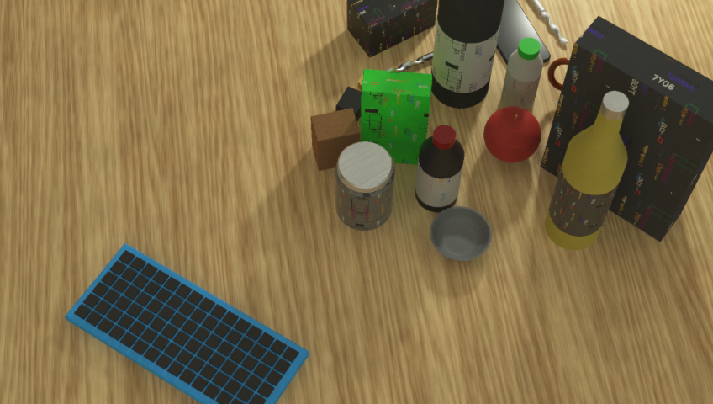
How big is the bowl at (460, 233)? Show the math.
Physical size ≈ 8.1 cm
Edges: (439, 212), (481, 254)
Size in the image = √((481 − 439)² + (254 − 212)²) = 59 px
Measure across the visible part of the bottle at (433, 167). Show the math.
Physical size ≈ 5.8 cm
Edges: (418, 165), (461, 171)
Size in the image = √((461 − 418)² + (171 − 165)²) = 43 px
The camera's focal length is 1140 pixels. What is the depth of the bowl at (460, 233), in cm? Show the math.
Depth = focal length × physical size / size in the image = 1140 × 8.1 / 59 = 156.5 cm
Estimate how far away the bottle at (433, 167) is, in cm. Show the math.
Depth = focal length × physical size / size in the image = 1140 × 5.8 / 43 = 153.8 cm
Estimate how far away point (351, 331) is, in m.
1.51
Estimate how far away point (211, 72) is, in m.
1.73
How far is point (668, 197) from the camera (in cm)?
149.9
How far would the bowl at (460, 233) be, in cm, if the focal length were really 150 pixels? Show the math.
Depth = focal length × physical size / size in the image = 150 × 8.1 / 59 = 20.6 cm
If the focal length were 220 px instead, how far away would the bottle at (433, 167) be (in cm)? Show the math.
Depth = focal length × physical size / size in the image = 220 × 5.8 / 43 = 29.7 cm
